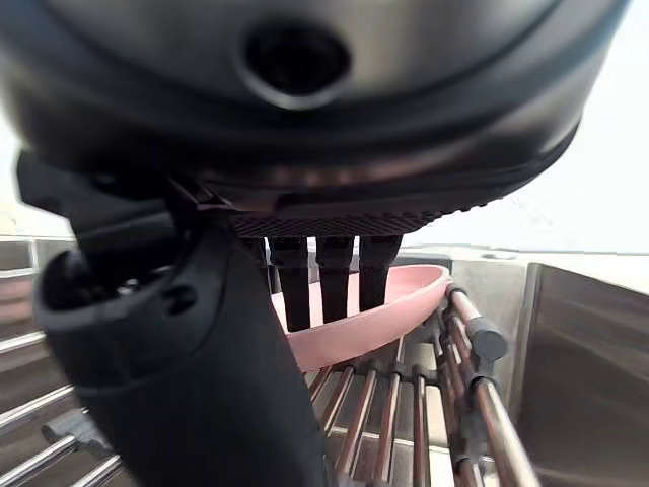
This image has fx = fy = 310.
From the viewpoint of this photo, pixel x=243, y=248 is 3 in away.
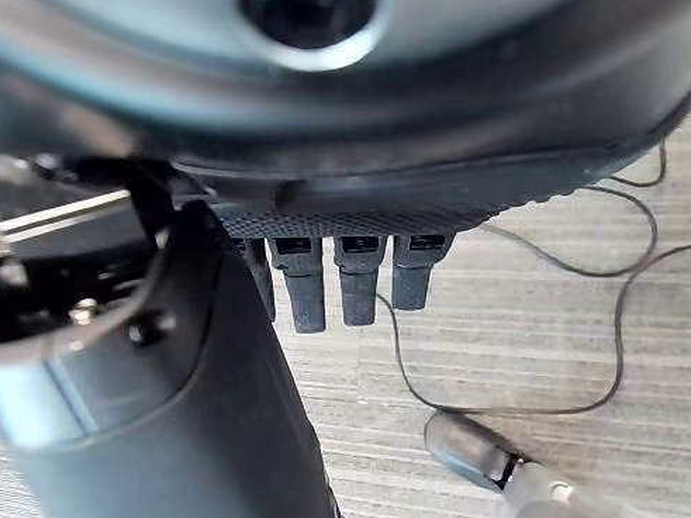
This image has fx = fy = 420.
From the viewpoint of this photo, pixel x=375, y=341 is 27 in away.
